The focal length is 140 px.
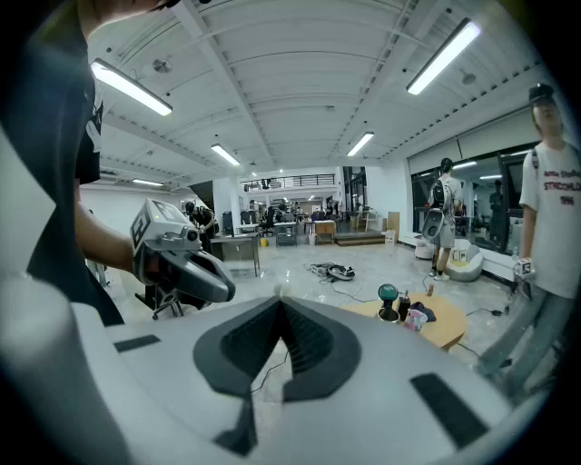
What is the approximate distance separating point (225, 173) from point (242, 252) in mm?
3338

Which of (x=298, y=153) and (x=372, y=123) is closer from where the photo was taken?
(x=372, y=123)

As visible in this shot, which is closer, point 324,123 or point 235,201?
point 324,123

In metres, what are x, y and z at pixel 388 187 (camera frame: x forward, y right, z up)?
(3.675, 3.338, 1.465)

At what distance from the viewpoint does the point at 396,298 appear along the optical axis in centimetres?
46.7

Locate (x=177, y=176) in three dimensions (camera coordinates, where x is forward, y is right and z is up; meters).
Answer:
(3.791, -3.633, 1.927)

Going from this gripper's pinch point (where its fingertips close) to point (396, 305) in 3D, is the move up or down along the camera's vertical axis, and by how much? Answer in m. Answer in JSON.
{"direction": "down", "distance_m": 0.420}

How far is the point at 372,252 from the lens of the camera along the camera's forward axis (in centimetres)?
302.6

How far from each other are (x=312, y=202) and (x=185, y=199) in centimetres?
545.6

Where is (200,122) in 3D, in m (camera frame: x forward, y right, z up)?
(1.772, -1.459, 1.932)

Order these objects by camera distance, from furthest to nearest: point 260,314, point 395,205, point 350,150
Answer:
point 395,205, point 350,150, point 260,314

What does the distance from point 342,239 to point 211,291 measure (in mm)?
4261

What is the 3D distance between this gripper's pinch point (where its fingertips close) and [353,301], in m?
1.752

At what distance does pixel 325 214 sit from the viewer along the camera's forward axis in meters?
5.060

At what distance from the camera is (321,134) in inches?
104.54

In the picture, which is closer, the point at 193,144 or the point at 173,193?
the point at 193,144

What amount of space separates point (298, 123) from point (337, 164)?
231.1cm

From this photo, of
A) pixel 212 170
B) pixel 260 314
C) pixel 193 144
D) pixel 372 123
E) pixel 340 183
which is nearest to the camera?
pixel 260 314

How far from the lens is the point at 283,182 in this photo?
16.675ft

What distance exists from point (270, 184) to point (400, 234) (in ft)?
15.520

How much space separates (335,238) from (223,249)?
128.57 inches

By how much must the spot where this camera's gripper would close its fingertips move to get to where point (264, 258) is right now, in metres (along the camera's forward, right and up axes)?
(3.260, -0.481, -0.578)

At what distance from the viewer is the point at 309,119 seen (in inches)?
83.47

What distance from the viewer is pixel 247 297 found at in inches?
68.99

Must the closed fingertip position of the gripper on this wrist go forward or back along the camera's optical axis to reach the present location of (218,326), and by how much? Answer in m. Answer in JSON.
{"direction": "back", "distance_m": 0.040}

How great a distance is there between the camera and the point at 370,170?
4.451 meters

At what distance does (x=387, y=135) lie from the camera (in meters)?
2.400
